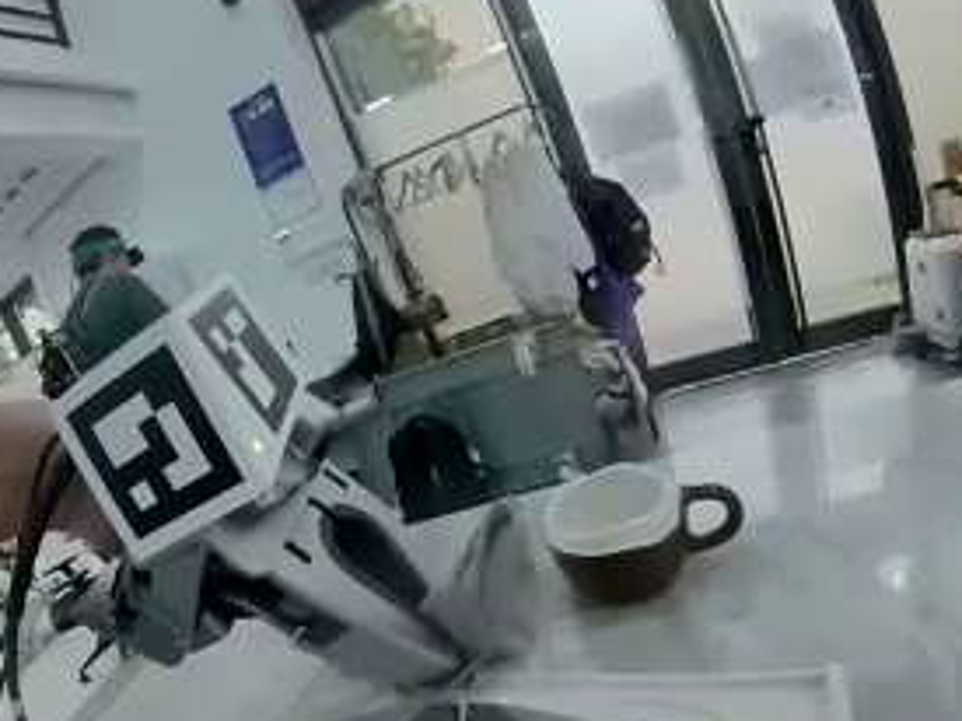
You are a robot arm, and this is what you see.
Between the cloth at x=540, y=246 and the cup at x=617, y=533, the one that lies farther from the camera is the cloth.
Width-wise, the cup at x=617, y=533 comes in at 10 cm.
